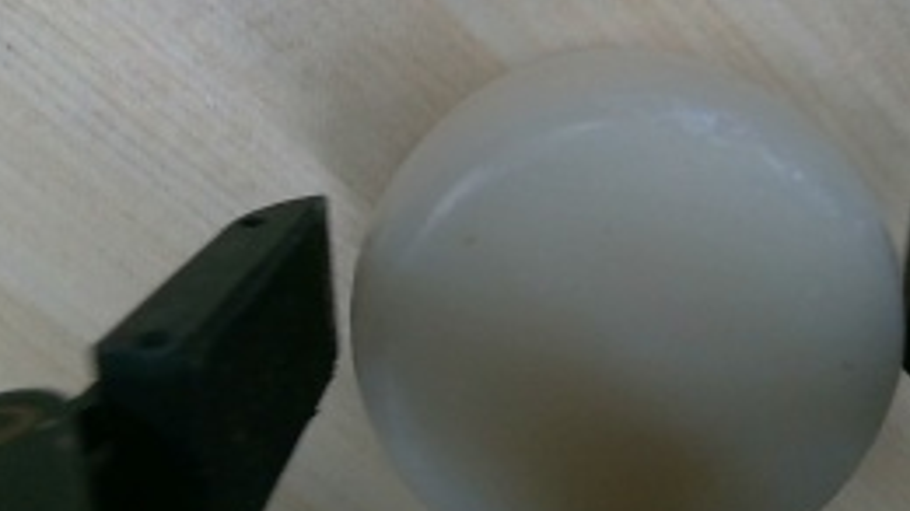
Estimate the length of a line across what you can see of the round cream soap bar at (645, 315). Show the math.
Physical size ≈ 5.6 cm
Edge pixels: (351, 315), (901, 315)
Apparent size = 901 - 351 = 550 px
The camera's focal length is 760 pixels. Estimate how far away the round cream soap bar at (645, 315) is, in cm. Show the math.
Distance from the camera = focal length * physical size / apparent size = 760 * 5.6 / 550 = 7.7 cm
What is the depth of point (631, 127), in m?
0.070
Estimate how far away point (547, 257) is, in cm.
7.2
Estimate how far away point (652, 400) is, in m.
0.076
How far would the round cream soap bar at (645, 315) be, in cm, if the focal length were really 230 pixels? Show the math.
Distance from the camera = focal length * physical size / apparent size = 230 * 5.6 / 550 = 2.3 cm
